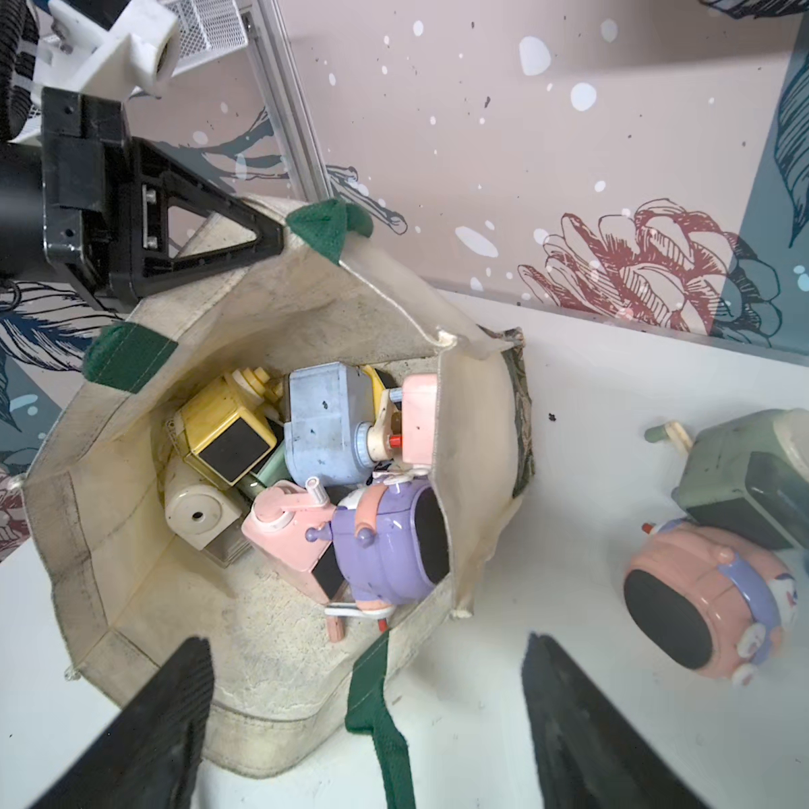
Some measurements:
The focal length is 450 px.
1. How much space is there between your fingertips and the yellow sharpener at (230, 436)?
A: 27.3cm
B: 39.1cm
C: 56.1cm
A: 27.3cm
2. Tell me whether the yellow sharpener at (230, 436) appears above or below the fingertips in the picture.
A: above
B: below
A: above
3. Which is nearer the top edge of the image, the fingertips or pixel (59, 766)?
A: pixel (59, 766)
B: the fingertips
B: the fingertips
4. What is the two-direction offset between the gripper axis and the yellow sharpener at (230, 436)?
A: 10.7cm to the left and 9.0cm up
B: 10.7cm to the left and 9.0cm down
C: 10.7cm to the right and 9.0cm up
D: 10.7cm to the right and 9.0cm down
B: 10.7cm to the left and 9.0cm down
